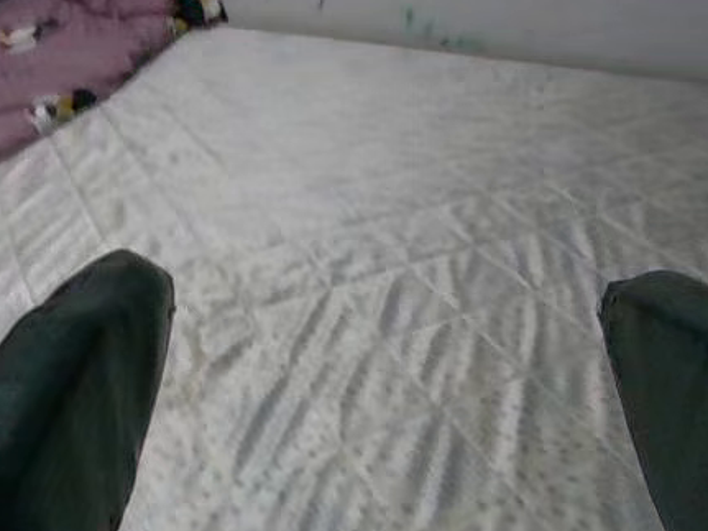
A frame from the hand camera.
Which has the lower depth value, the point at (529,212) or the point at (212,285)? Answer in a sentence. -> Comparing how far the point at (529,212) and the point at (212,285) are from the camera, the nearer is the point at (212,285).
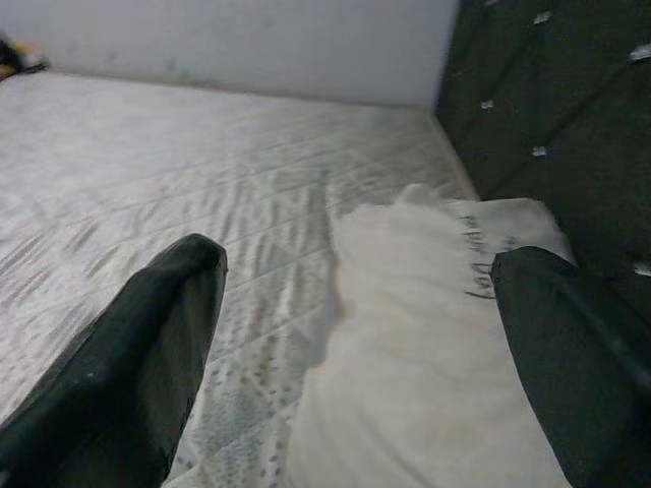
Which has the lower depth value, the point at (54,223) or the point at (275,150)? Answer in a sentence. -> Comparing how far the point at (54,223) and the point at (275,150) are from the camera, the nearer is the point at (54,223).
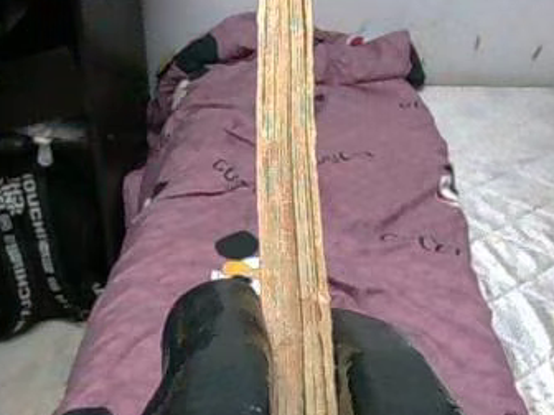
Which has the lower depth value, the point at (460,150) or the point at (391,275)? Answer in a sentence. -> Comparing how far the point at (460,150) and the point at (391,275) are from the camera, the nearer is the point at (391,275).
